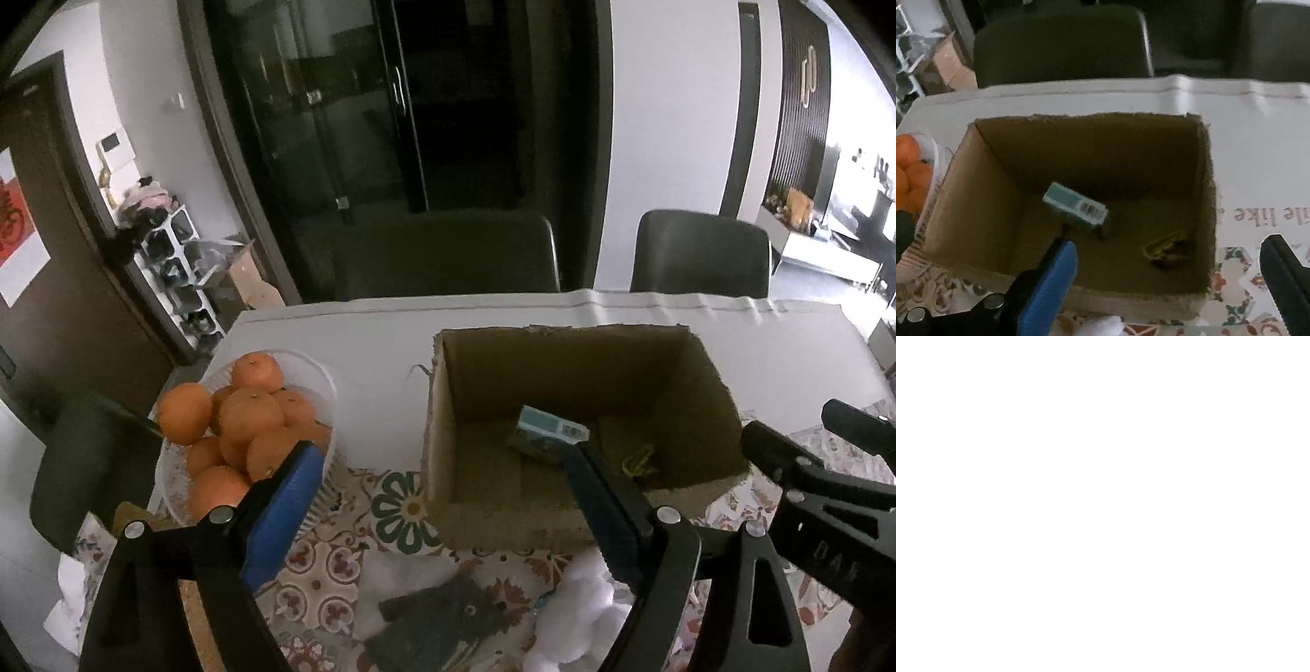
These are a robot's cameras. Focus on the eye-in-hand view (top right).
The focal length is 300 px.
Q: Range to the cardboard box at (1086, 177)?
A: 32.7 centimetres
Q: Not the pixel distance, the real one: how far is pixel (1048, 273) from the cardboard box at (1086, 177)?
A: 23.4 centimetres
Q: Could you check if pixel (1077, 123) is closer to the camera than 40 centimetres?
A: yep
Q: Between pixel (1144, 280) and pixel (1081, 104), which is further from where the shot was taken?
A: pixel (1081, 104)
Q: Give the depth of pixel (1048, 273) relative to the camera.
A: 9.5 centimetres
